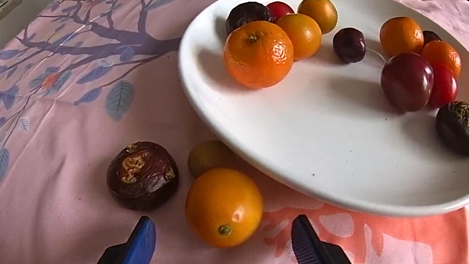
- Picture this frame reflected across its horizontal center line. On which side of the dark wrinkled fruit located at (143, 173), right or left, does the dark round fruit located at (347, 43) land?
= right
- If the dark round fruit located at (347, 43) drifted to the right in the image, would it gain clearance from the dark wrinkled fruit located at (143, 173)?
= yes
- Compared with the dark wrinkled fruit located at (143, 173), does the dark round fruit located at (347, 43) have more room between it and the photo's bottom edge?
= yes
